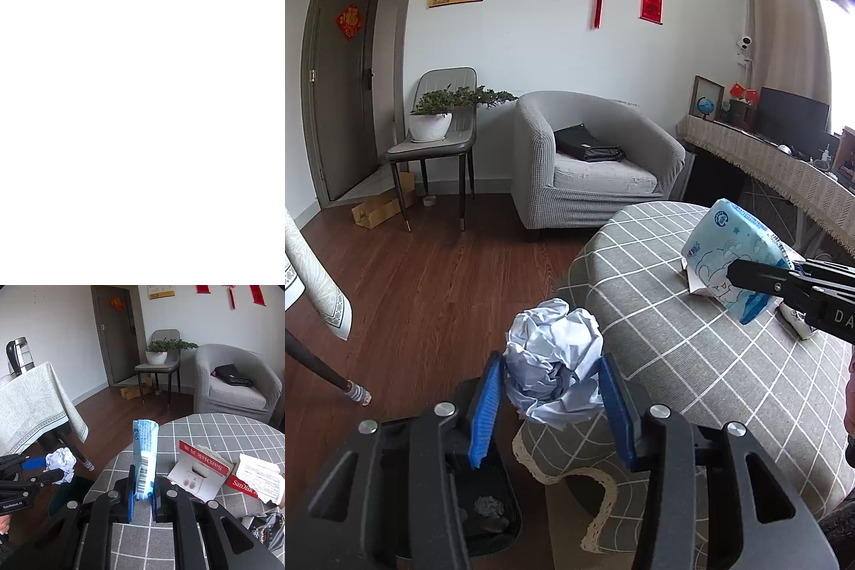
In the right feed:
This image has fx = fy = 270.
**Is the paper ball at (556, 362) farther from the camera than the surface at (564, 64)?**
No

**Please estimate how far the paper ball at (556, 362) lies from the worktop at (706, 351). In inches, please. Reply in plain English.**
Estimated: 5.5 in.

**Tell me: the surface at (508, 126) or the worktop at (706, 351), which is nearer the camera? Reply in plain English.**
The worktop at (706, 351) is in front.

**The surface at (735, 360) from the surface at (369, 270), distance? In inches, please. Reply in plain English.**
About 49.4 in apart.

**Where along the depth axis is the surface at (469, 399), counting from the camera? In inches, please. Reply in plain English.**
Roughly 3.2 in from the viewpoint.

**Report the depth value at the surface at (538, 363). In inches, please. Reply in plain English.**
Depth: 4.1 in.

